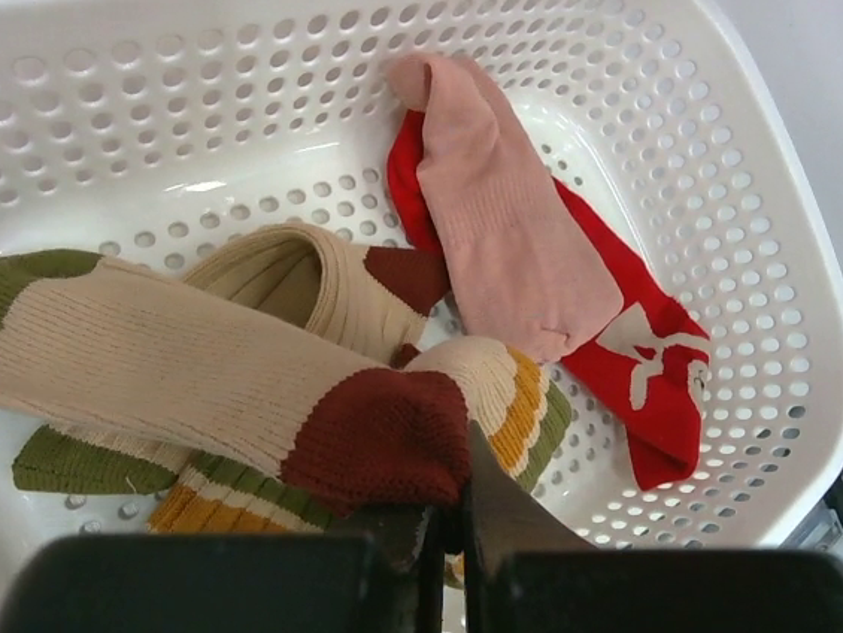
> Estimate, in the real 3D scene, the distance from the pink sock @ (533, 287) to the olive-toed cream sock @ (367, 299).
2.9 in
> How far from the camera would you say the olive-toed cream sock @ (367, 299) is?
8.4 in
